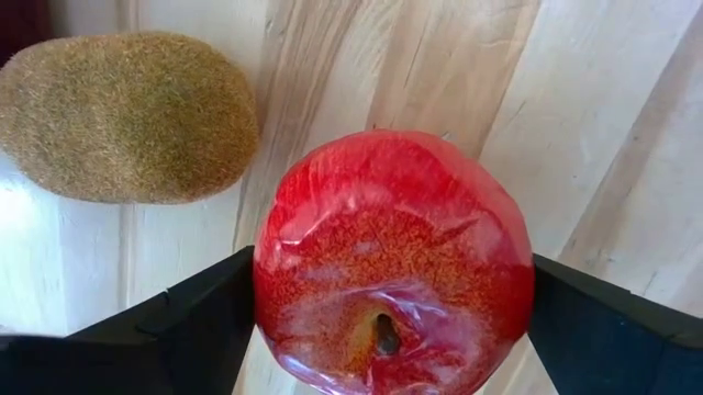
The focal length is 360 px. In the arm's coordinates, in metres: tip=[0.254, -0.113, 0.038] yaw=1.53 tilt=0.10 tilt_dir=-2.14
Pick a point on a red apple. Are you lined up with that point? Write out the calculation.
Red apple: pixel (390, 252)
Where the gripper would land: (387, 262)
Offset right in the picture ≈ 0.000 m
Offset up in the picture ≈ 0.017 m
Picture right, in the arm's axes = (cos(yaw), sin(yaw)) = (cos(1.53), sin(1.53)) = (0.041, 0.999)
Picture up, in the arm's axes = (-sin(yaw), cos(yaw)) = (-0.999, 0.041)
Move = offset right * picture right + offset up * picture up = 0.000 * (0.041, 0.999) + 0.017 * (-0.999, 0.041) = (-0.017, 0.001) m
Target = tip + move = (0.254, -0.113) + (-0.017, 0.001) = (0.237, -0.112) m
Length of the move = sqrt((-0.017)^2 + 0.001^2) = 0.017 m
Lined up (within 0.02 m)? 0.017 < 0.02, so yes
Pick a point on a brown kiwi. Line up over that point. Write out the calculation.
Brown kiwi: pixel (126, 114)
Where the gripper would land: (387, 262)
Offset right in the picture ≈ -0.068 m
Offset up in the picture ≈ 0.045 m
Picture right, in the arm's axes = (cos(yaw), sin(yaw)) = (cos(1.53), sin(1.53)) = (0.041, 0.999)
Picture up, in the arm's axes = (-sin(yaw), cos(yaw)) = (-0.999, 0.041)
Move = offset right * picture right + offset up * picture up = -0.068 * (0.041, 0.999) + 0.045 * (-0.999, 0.041) = (-0.048, -0.066) m
Target = tip + move = (0.254, -0.113) + (-0.048, -0.066) = (0.206, -0.179) m
Length of the move = sqrt((-0.048)^2 + (-0.066)^2) = 0.082 m
Lined up to begin with (within 0.02 m)? 0.082 >= 0.02, so no
